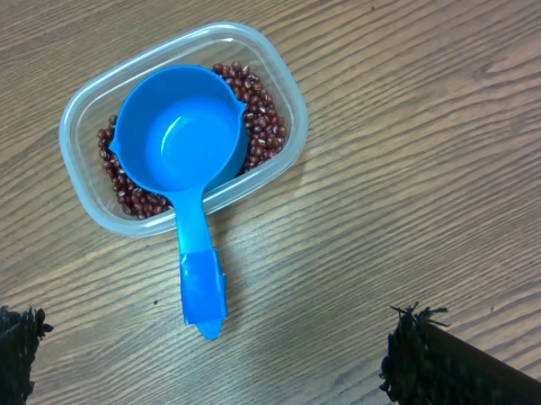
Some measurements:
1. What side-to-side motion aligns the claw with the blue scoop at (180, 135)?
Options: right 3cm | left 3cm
left 3cm
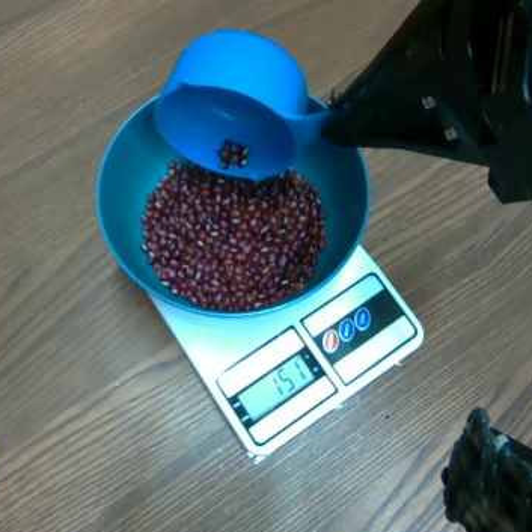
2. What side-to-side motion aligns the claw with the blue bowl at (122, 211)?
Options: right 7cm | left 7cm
left 7cm
